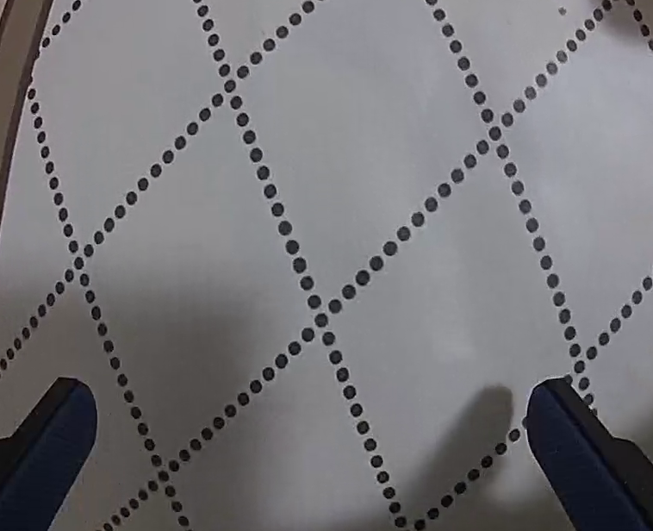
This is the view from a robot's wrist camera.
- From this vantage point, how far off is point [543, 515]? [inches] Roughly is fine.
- roughly 5in
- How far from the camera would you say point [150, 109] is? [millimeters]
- roughly 131mm
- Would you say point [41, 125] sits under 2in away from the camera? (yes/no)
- no
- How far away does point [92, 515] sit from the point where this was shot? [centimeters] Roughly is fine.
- roughly 14cm
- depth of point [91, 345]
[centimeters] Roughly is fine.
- roughly 13cm
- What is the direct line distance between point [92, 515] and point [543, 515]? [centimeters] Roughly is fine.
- roughly 13cm
